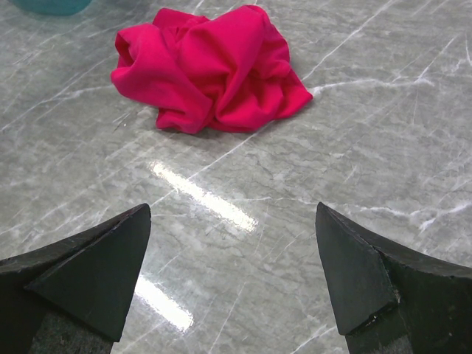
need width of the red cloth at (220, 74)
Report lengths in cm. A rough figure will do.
around 13 cm
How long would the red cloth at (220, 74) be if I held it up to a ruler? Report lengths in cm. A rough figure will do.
around 22 cm
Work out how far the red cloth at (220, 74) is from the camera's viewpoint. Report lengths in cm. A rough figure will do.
around 35 cm
